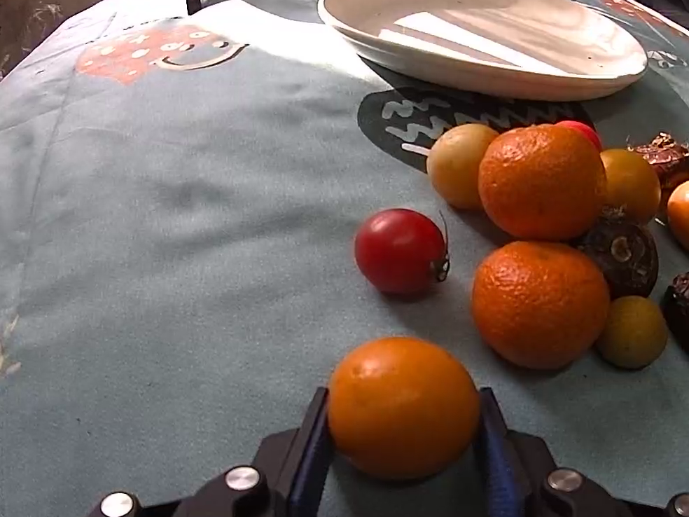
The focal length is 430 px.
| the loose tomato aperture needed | 3.2 centimetres. |
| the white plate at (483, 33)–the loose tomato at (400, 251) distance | 26.9 centimetres. |
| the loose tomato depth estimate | 14.4 centimetres. |
